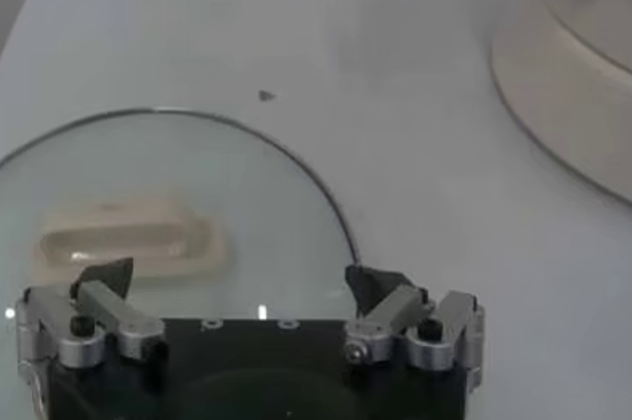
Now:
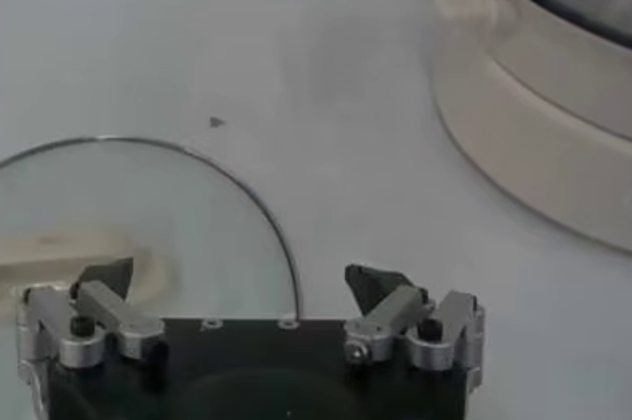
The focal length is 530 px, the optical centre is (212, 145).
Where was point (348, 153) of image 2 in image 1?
[404, 128]
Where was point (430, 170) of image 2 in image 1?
[491, 147]
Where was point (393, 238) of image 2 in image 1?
[454, 214]
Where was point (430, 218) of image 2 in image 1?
[492, 195]
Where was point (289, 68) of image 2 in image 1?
[339, 42]
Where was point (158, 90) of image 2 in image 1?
[205, 63]
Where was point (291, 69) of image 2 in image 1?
[341, 44]
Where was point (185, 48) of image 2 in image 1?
[231, 22]
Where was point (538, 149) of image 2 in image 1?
[614, 124]
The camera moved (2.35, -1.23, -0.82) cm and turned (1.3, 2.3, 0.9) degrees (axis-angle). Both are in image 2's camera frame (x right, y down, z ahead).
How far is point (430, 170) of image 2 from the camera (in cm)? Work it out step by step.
In image 1: (491, 147)
Lens distortion: small
Without the rotation = (491, 147) rotated by (-1.3, -2.3, -0.9) degrees = (465, 155)
Shift in x = 465 − 430 = 35 px
Pixels from centre = 465 − 212 = 253 px
Depth = (focal length × move right − pixels from centre × move ahead) / shift = (530 × 2.35 − 253 × (-0.82)) / 35 = (1245.5 − (-207.46)) / 35 = 1452.96 / 35 = 41.5 cm
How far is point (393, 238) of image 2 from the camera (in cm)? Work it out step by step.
In image 1: (454, 214)
Lens distortion: small
Without the rotation = (454, 214) rotated by (-1.3, -2.3, -0.9) degrees = (431, 221)
Shift in x = 431 − 393 = 38 px
Pixels from centre = 431 − 212 = 219 px
Depth = (focal length × move right − pixels from centre × move ahead) / shift = (530 × 2.35 − 219 × (-0.82)) / 38 = (1245.5 − (-179.58)) / 38 = 1425.08 / 38 = 37.5 cm
